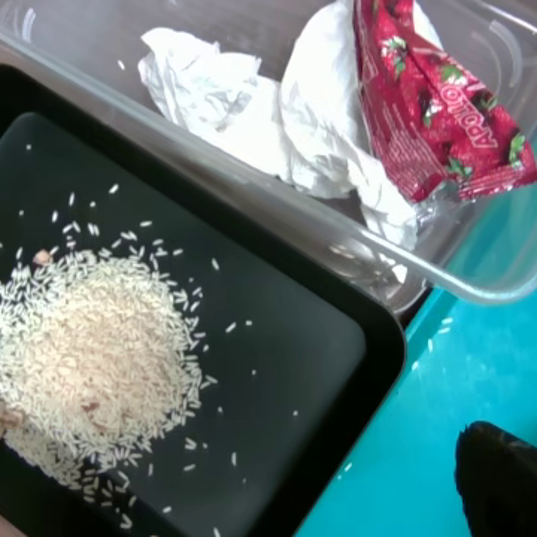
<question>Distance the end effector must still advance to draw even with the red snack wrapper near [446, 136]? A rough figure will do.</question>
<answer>Approximately 6 in.</answer>
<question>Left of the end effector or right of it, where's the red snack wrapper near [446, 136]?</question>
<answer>Right, I think.</answer>
